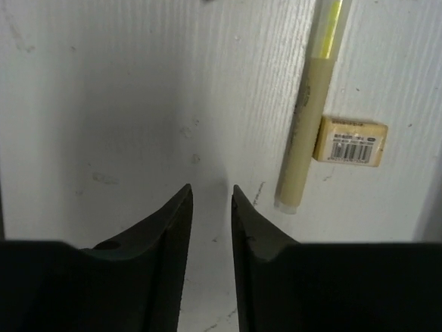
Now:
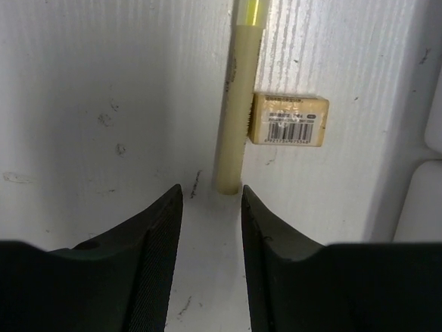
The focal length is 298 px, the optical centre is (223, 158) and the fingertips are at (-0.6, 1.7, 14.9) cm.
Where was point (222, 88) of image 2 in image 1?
[292, 111]
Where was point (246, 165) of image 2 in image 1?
[308, 180]
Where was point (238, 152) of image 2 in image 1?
[304, 168]
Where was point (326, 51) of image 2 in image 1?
[386, 82]
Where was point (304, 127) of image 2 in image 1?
[364, 149]
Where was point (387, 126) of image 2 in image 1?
[437, 151]
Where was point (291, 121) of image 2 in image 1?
[353, 143]
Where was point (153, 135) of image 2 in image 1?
[226, 148]
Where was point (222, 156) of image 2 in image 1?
[289, 170]
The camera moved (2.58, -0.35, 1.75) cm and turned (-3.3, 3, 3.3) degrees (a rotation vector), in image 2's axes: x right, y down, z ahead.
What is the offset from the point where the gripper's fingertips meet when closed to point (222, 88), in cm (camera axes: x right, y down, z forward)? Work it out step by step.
Match in image 1: (292, 111)
Lens distortion: small
With the camera's turn undone = (292, 111) rotated by (3.3, -3, -3.3) degrees = (273, 90)
Shift in x = 273 − 222 = 51 px
Pixels from centre = 273 − 223 = 50 px
Depth = (focal length × move right − pixels from centre × move ahead) ÷ shift = (298 × 2.58 − 50 × 1.75) ÷ 51 = (768.84 − 87.5) ÷ 51 = 681.34 ÷ 51 = 13.4 cm
Right of the camera = (x − centre x) × depth ÷ focal length = (222 − 223) × 13.4 ÷ 298 = 0.0 cm
Down from the camera = (y − centre y) × depth ÷ focal length = (88 − 158) × 13.4 ÷ 298 = -3.1 cm
Offset = (right, down, depth) − fingertips = (0.0, -3.1, 13.4) − (-0.6, 1.7, 14.9) = (0.6, -4.8, -1.5) cm
Between the fingers? no
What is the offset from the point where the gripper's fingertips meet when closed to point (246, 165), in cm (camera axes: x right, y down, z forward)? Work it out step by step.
Match in image 1: (308, 180)
Lens distortion: small
With the camera's turn undone = (308, 180) rotated by (3.3, -3, -3.3) degrees = (292, 158)
Shift in x = 292 − 246 = 46 px
Pixels from centre = 292 − 223 = 69 px
Depth = (focal length × move right − pixels from centre × move ahead) ÷ shift = (298 × 2.58 − 69 × 1.75) ÷ 46 = (768.84 − 120.75) ÷ 46 = 648.09 ÷ 46 = 14.1 cm
Right of the camera = (x − centre x) × depth ÷ focal length = (246 − 223) × 14.1 ÷ 298 = 1.1 cm
Down from the camera = (y − centre y) × depth ÷ focal length = (165 − 158) × 14.1 ÷ 298 = 0.3 cm
Offset = (right, down, depth) − fingertips = (1.1, 0.3, 14.1) − (-0.6, 1.7, 14.9) = (1.7, -1.4, -0.8) cm
Between the fingers? maybe
